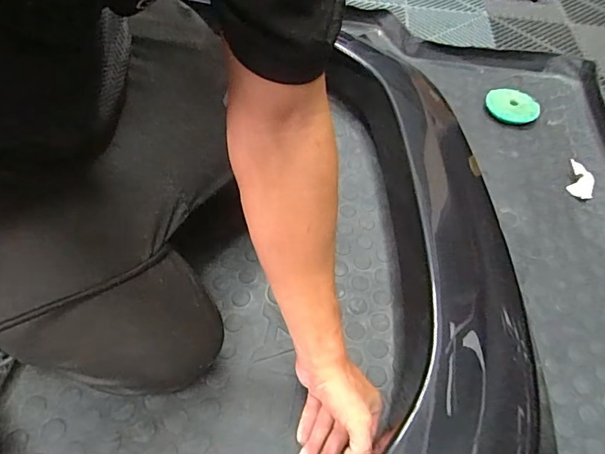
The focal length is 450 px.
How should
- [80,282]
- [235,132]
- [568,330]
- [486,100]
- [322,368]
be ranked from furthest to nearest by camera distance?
[486,100] > [568,330] > [322,368] > [80,282] > [235,132]

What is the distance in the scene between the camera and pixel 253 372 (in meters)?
0.53

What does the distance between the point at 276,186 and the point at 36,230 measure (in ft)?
0.68

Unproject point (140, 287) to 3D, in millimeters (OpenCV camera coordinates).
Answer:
(-152, 57, 418)

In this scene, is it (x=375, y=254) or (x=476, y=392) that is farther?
(x=375, y=254)

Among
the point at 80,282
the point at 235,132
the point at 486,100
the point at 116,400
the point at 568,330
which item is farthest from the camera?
the point at 486,100

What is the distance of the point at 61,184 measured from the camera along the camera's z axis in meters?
0.40

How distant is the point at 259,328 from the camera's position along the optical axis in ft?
1.84

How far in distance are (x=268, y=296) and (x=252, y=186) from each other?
0.25m

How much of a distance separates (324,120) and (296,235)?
96mm

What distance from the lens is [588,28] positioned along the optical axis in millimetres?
1092

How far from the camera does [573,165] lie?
767 mm

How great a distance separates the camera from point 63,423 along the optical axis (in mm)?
477

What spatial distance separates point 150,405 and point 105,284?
0.568 feet

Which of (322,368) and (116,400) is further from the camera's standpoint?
(116,400)

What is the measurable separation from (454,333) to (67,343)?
37.8 centimetres

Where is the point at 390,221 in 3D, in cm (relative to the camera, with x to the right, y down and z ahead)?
(13.2, -0.8, 67.1)

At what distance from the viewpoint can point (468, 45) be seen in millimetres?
988

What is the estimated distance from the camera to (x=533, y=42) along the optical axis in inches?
40.33

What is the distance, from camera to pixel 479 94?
88.8 centimetres

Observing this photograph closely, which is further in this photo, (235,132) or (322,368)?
(322,368)

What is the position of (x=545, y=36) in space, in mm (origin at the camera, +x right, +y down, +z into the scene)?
(576, -452, 1061)

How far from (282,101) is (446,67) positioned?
2.358 feet
